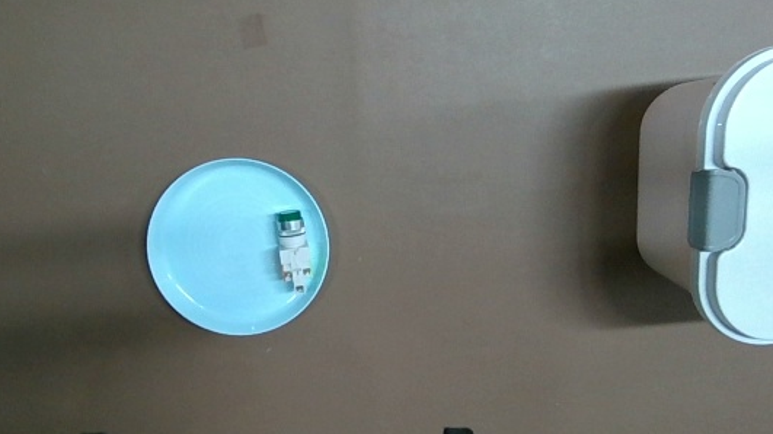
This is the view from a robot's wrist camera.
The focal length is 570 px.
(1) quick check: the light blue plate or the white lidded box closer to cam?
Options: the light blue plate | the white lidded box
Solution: the white lidded box
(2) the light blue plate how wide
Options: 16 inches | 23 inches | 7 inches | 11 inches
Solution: 7 inches
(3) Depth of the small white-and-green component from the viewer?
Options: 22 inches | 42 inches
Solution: 22 inches
